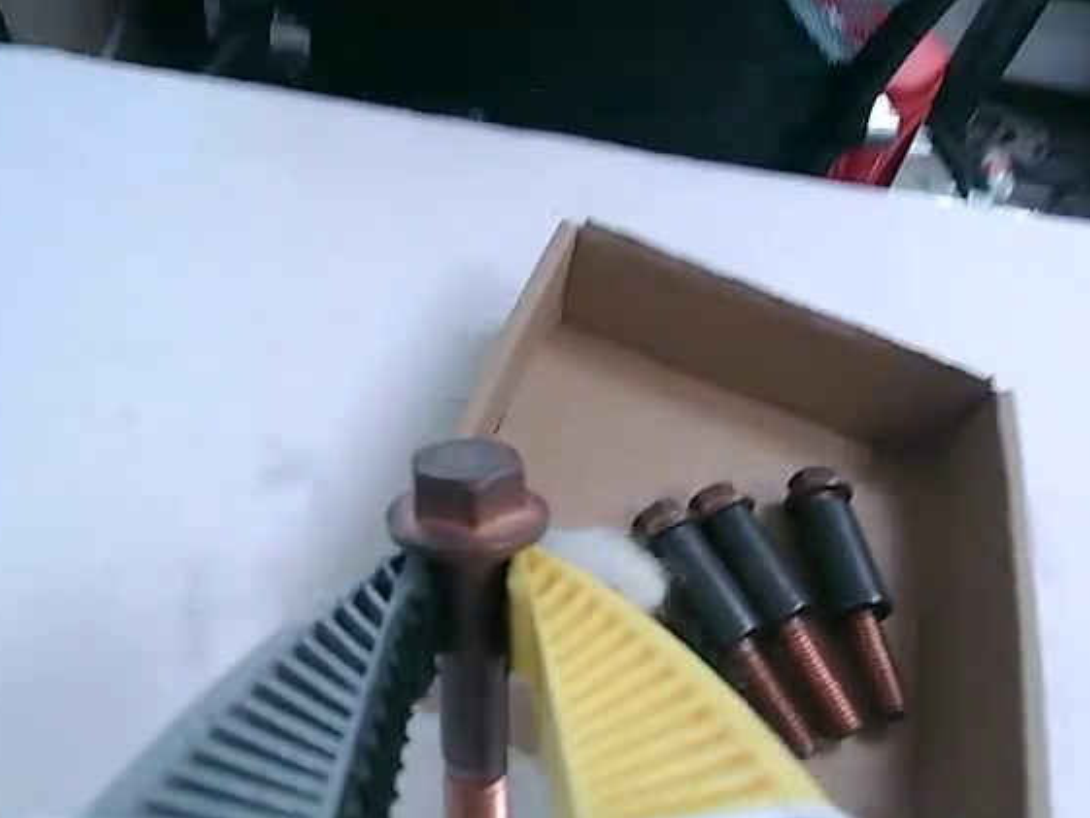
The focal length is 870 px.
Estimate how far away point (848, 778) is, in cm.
22.5
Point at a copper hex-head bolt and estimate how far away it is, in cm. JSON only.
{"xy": [824, 519], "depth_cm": 26.1}
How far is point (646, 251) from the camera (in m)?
0.287
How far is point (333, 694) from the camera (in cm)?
9.3
